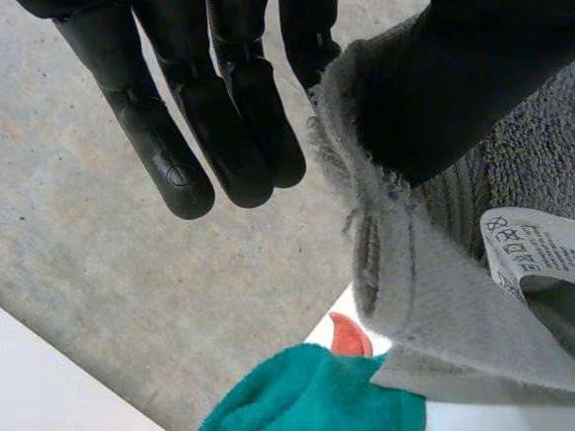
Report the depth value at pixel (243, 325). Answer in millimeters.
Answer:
Approximately 636 millimeters.
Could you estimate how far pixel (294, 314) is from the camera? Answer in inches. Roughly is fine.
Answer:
Approximately 25 inches.
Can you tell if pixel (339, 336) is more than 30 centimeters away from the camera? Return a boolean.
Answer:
True
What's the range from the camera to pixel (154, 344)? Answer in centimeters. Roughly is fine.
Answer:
Approximately 63 centimeters.
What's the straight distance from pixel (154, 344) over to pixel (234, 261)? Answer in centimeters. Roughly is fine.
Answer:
Approximately 18 centimeters.
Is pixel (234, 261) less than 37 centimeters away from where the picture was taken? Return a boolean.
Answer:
False
